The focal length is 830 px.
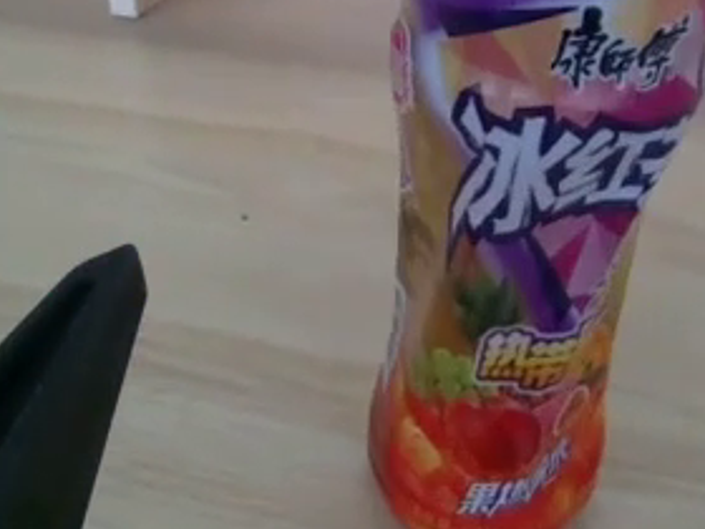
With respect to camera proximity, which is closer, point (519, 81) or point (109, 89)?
point (519, 81)

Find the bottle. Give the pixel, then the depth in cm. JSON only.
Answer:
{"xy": [550, 202], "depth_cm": 13.7}

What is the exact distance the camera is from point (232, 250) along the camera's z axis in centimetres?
33.2

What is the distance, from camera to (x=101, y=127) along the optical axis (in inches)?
16.34

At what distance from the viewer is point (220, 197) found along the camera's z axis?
1.191 feet

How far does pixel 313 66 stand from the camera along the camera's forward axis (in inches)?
18.57

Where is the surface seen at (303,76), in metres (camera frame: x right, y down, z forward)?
(-0.026, -0.103, 0.460)

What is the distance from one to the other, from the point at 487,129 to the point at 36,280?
23.5cm

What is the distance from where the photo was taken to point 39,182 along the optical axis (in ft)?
1.228

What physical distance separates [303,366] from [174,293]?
0.207 feet

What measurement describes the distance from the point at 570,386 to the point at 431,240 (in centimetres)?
4.8

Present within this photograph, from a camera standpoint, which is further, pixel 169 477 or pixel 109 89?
pixel 109 89

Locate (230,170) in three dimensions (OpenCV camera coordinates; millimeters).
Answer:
(-55, -43, 382)

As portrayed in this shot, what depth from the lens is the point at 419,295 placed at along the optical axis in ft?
0.565

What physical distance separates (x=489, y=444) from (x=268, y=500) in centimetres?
8.0

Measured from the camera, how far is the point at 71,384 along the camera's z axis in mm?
93

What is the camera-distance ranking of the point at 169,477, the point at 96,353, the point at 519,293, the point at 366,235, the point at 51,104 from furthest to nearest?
the point at 51,104 > the point at 366,235 > the point at 169,477 > the point at 519,293 > the point at 96,353

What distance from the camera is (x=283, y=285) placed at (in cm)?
31.4
